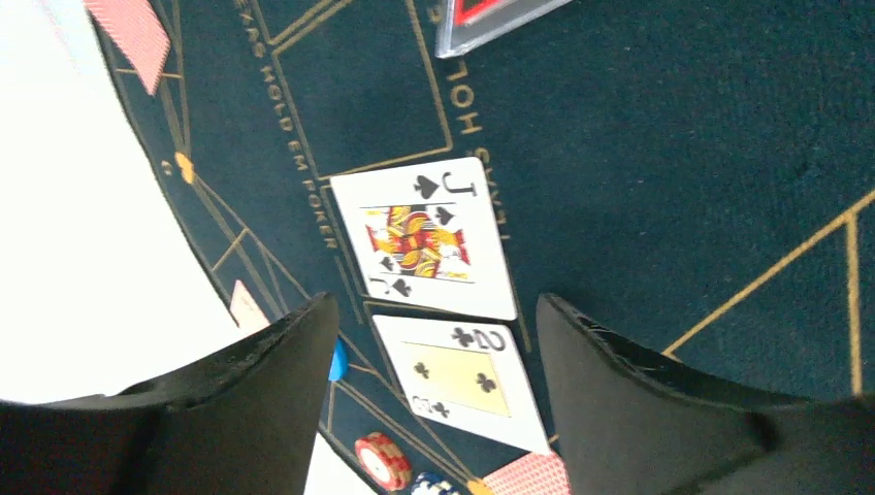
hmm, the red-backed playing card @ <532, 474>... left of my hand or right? right
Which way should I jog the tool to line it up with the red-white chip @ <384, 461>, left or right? left
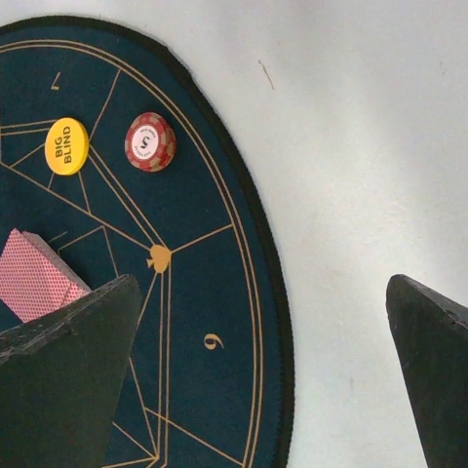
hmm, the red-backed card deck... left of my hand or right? left
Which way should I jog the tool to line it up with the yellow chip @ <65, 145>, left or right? left
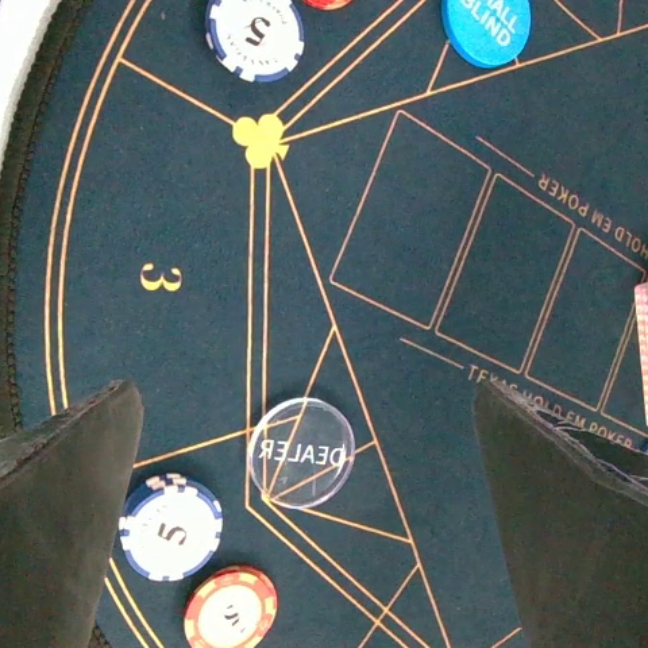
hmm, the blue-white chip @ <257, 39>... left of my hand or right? left
